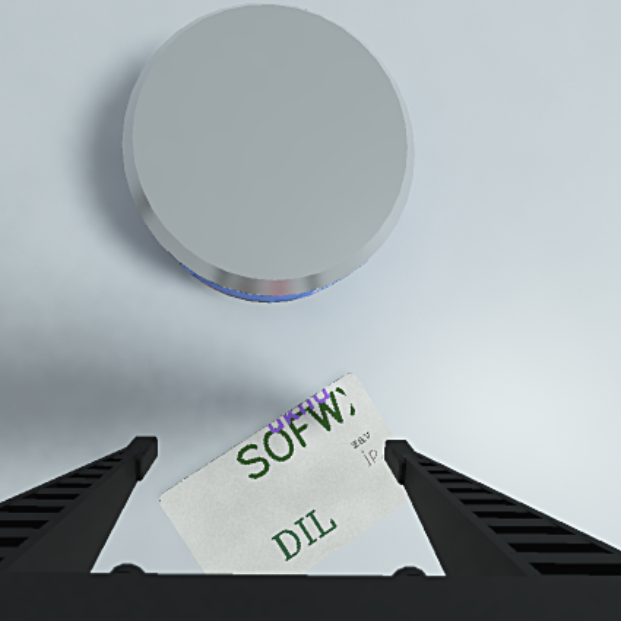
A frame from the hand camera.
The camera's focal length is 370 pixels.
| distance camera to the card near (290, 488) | 135mm |
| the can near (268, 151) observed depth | 107mm |
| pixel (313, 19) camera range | 111mm |
